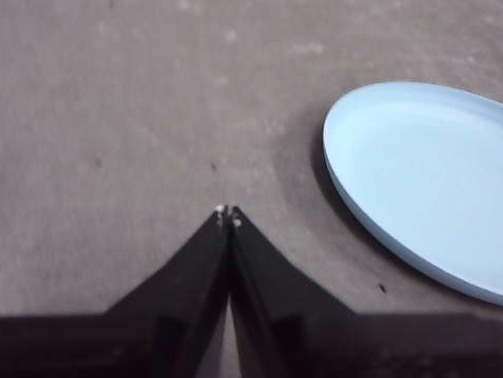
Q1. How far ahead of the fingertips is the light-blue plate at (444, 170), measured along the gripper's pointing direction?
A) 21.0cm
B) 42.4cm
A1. A)

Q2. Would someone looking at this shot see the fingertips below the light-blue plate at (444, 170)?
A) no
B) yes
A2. B)

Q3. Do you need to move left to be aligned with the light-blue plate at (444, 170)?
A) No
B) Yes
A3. A)

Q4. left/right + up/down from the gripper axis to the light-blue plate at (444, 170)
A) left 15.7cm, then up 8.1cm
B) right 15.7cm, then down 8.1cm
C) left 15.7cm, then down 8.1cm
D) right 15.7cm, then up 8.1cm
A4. B)

